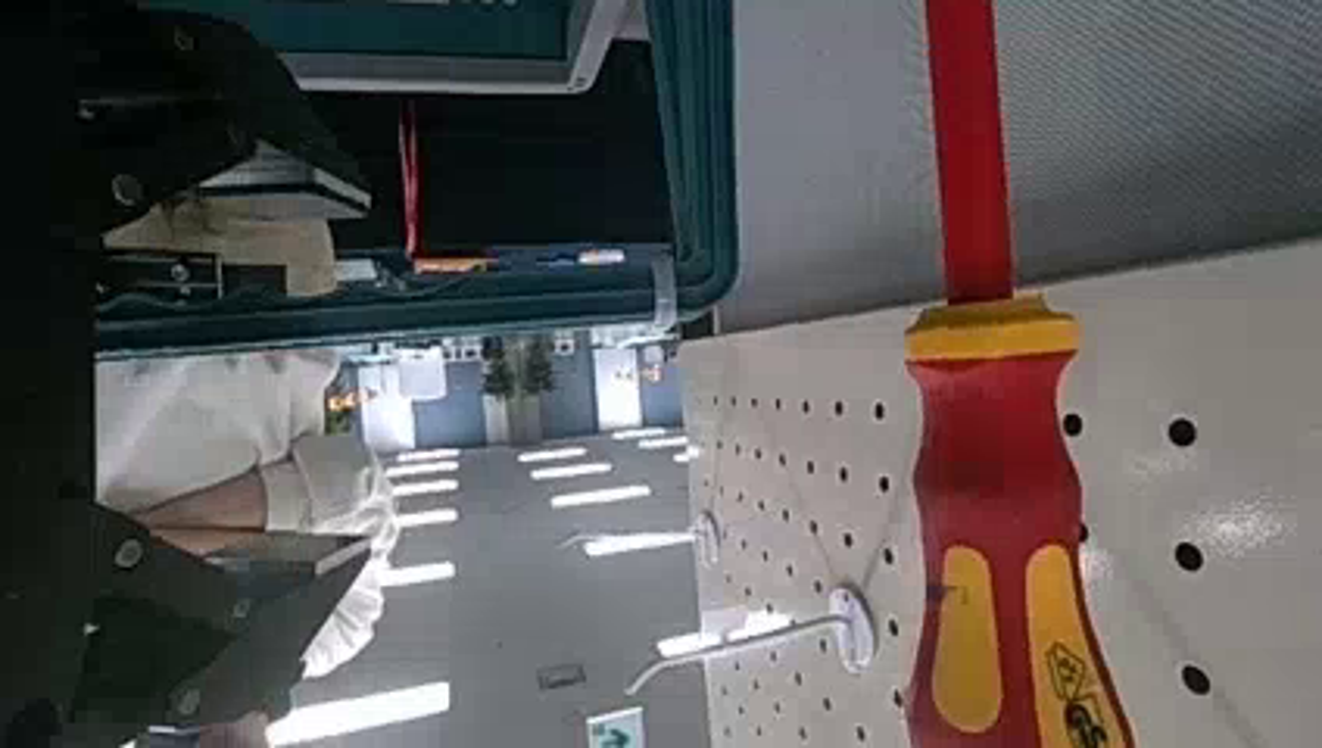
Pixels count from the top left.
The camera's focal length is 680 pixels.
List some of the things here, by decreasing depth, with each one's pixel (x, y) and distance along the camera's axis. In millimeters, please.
- white metal hook: [703, 534]; 465 mm
- white metal hook: [849, 618]; 292 mm
- white pegboard: [1192, 391]; 152 mm
- red and yellow screwdriver: [1008, 649]; 94 mm

